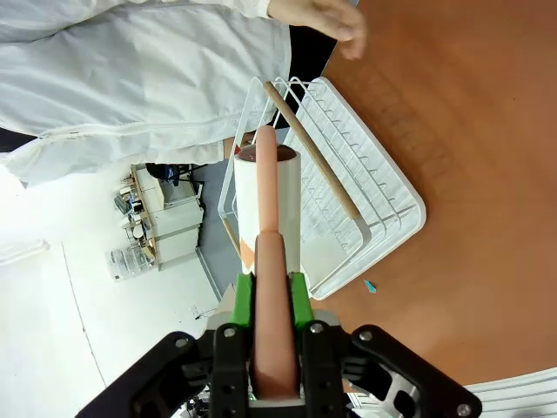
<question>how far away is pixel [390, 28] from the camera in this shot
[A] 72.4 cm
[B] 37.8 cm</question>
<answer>B</answer>
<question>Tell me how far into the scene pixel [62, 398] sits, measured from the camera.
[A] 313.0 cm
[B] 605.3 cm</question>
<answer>A</answer>
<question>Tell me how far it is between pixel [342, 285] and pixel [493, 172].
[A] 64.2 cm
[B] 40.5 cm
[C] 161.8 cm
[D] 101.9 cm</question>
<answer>B</answer>
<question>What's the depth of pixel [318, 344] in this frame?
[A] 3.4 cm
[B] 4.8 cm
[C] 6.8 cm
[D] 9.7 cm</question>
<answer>D</answer>
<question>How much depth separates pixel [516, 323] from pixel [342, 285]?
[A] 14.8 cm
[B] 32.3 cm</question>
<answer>B</answer>
